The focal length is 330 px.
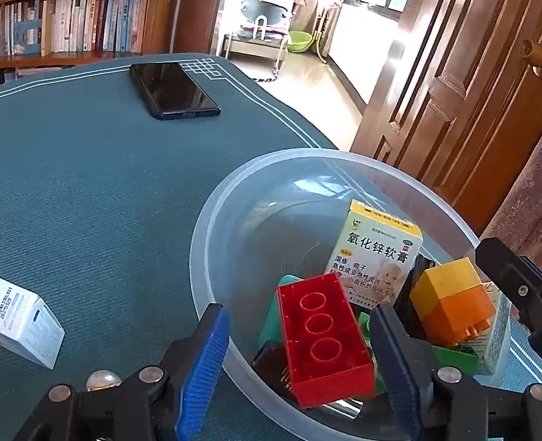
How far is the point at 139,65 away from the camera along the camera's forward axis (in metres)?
0.394

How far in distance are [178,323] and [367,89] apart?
10.111 ft

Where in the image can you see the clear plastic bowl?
[217, 213]

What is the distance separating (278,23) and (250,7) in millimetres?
300

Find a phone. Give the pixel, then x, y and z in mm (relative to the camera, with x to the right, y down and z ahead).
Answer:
(175, 90), at (-116, -154, 359)

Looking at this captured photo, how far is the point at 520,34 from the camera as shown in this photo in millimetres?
482

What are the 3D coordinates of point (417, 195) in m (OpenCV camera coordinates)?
(0.124, -0.022, 0.258)

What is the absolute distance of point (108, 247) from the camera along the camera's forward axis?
7.62 inches

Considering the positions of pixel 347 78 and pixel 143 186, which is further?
pixel 347 78

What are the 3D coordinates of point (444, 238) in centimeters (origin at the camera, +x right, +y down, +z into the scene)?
(14.8, 1.5, 25.1)

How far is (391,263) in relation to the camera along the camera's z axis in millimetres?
169

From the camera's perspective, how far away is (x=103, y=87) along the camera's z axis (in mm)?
351

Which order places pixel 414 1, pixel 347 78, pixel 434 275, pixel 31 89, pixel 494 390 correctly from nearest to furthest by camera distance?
pixel 494 390, pixel 434 275, pixel 31 89, pixel 414 1, pixel 347 78

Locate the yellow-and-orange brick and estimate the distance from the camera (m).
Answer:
(454,301), 0.146 m

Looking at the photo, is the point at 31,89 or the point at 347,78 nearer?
the point at 31,89

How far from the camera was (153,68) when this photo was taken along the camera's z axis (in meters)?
0.396

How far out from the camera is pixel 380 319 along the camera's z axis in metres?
0.100

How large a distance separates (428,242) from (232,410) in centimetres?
21.2

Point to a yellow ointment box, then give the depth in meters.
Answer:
[377, 253], 0.170 meters

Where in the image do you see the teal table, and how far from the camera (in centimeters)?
[63,192], 21.7 centimeters

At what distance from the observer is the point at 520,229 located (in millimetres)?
498

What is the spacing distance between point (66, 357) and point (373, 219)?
184mm

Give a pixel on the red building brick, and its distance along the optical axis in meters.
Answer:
[321,346], 0.115 meters
